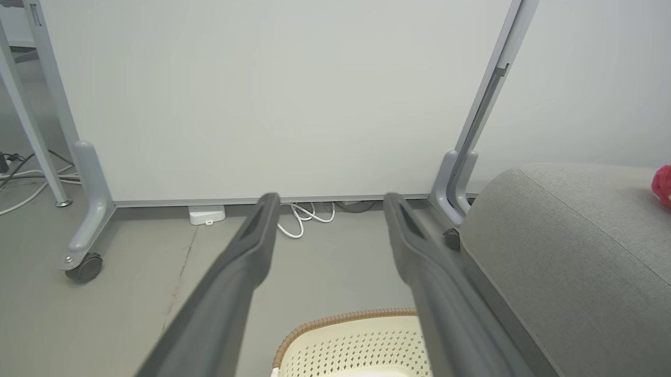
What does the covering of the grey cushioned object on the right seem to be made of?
It seems to be covered in woven fabric.
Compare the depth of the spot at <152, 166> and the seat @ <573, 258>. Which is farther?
spot at <152, 166>
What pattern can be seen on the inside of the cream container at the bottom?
It has rows of small holes or dots across its inner surface.
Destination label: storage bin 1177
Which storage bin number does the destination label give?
The label gives storage bin number 1177.
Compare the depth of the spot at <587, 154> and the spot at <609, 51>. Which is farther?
spot at <587, 154>
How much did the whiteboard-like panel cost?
Can't tell from the photo.
